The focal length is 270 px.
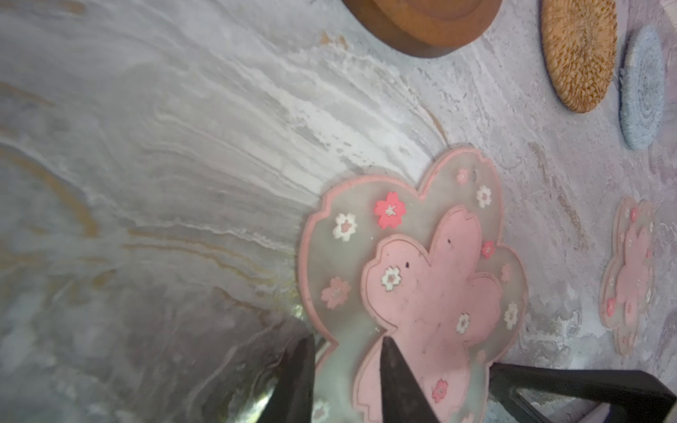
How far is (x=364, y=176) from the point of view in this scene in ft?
0.347

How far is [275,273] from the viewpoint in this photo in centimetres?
9.3

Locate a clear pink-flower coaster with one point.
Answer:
(419, 278)

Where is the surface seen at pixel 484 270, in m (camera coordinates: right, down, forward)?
(0.080, 0.030, 0.145)

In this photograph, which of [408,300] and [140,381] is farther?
[408,300]

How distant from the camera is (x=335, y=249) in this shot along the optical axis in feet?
0.334

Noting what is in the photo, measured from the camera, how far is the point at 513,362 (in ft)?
0.563

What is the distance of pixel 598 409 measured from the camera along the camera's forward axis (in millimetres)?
234

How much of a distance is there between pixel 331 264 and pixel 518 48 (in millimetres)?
159

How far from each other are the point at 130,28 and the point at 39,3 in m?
0.016

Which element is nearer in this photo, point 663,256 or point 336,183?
point 336,183

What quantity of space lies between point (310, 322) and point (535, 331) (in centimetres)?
17.1

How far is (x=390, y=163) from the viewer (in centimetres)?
11.1

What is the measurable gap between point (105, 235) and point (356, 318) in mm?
83

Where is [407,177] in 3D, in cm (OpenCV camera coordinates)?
(3.0, -1.4, 11.6)

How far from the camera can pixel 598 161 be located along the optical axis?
21.3 cm

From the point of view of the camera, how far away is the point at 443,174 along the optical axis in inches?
4.95

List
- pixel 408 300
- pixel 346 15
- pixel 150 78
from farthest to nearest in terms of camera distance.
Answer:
pixel 408 300 → pixel 346 15 → pixel 150 78
